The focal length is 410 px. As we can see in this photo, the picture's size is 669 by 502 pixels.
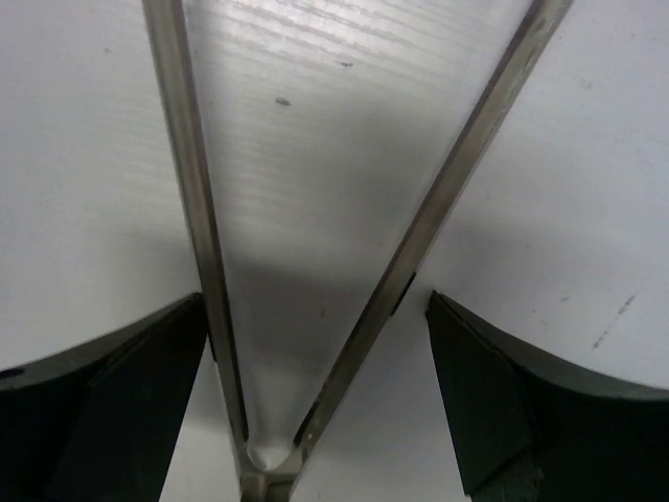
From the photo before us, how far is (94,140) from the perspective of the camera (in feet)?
0.425

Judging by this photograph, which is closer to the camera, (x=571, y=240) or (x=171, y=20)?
(x=171, y=20)

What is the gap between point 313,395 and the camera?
6.52 inches

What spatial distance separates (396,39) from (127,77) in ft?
0.269

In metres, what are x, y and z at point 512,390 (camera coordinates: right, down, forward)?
(0.035, 0.026, 0.081)

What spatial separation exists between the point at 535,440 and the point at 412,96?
0.098 metres

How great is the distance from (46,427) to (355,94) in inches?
4.38

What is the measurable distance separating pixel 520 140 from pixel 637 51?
0.040 m

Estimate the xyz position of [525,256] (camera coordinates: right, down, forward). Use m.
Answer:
(0.067, 0.000, 0.144)

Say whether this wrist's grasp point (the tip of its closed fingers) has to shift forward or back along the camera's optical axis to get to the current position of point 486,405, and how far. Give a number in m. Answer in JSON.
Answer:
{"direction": "back", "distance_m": 0.055}

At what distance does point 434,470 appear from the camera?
180 mm

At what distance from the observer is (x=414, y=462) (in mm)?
179

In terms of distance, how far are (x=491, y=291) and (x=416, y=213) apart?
4.2 centimetres

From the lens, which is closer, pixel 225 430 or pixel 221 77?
pixel 221 77

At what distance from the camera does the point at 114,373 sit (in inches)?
3.41

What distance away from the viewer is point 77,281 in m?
0.147

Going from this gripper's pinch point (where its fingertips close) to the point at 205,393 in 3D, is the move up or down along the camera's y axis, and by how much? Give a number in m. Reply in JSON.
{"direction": "down", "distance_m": 0.039}

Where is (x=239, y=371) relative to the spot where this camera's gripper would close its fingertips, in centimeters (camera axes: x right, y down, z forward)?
(-3.1, 2.9, 1.2)

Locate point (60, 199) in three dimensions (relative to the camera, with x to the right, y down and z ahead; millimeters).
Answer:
(-93, -20, 136)

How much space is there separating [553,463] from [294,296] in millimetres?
99

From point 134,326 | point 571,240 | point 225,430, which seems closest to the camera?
point 134,326

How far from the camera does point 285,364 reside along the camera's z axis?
6.30 inches

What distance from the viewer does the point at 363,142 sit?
130 mm

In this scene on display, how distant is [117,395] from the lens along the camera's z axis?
0.290ft

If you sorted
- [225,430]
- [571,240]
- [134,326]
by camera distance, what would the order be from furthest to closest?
[225,430] → [571,240] → [134,326]

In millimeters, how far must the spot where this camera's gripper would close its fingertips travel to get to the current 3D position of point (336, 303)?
7

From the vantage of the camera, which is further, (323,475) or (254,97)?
(323,475)
